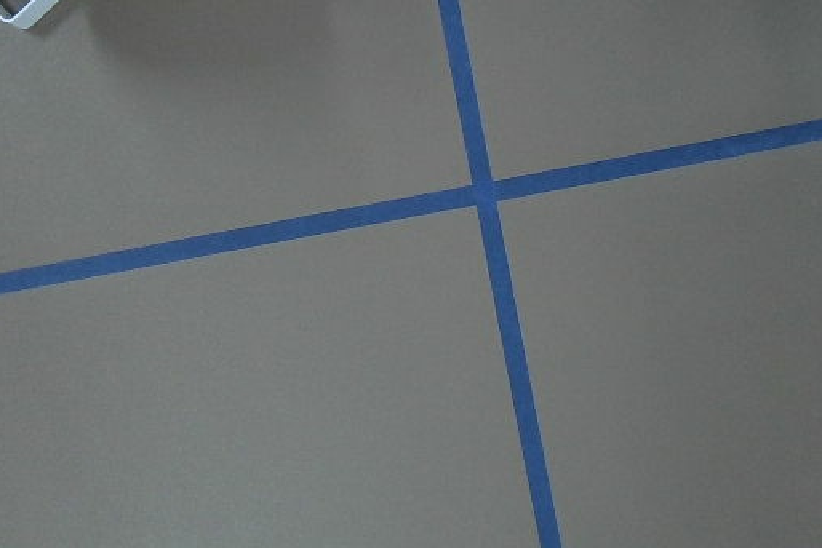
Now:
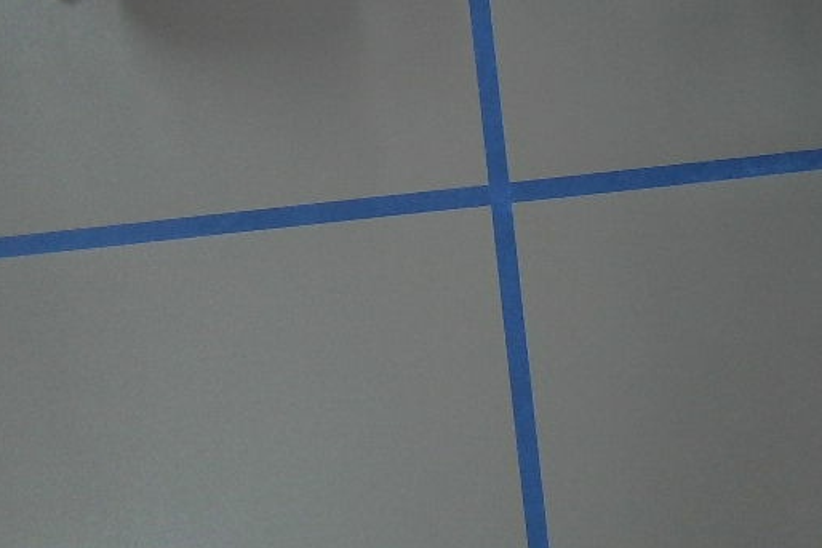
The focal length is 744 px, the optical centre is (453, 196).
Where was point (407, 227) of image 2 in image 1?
[394, 233]
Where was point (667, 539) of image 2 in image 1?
[677, 523]
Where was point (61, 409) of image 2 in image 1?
[65, 441]
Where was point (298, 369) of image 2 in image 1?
[297, 383]
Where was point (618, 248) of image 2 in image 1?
[605, 238]
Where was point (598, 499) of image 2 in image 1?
[606, 488]
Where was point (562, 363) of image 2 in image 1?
[559, 356]
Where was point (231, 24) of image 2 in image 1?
[204, 45]
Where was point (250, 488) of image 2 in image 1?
[259, 504]
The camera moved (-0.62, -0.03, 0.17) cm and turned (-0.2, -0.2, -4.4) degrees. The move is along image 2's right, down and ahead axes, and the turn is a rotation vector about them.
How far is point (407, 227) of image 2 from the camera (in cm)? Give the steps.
Match in image 1: (394, 233)
Lens distortion: small
Corrected for the turn = (394, 233) rotated by (0.2, 0.2, 4.4) degrees = (394, 226)
Parallax in x = 394 - 407 = -13 px
Pixels from centre = 394 - 453 = -59 px
Depth = (focal length * move right - pixels from centre * move ahead) / parallax = (744 * (-0.62) - (-59) * 0.17) / (-13) = (-461.28 - (-10.03)) / (-13) = -451.25 / (-13) = 34.7 cm
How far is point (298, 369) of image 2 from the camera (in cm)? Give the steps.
Match in image 1: (297, 383)
Lens distortion: small
Corrected for the turn = (297, 383) rotated by (0.2, 0.2, 4.4) degrees = (286, 368)
Parallax in x = 286 - 298 = -12 px
Pixels from centre = 286 - 453 = -167 px
Depth = (focal length * move right - pixels from centre * move ahead) / parallax = (744 * (-0.62) - (-167) * 0.17) / (-12) = (-461.28 - (-28.39)) / (-12) = -432.89 / (-12) = 36.1 cm
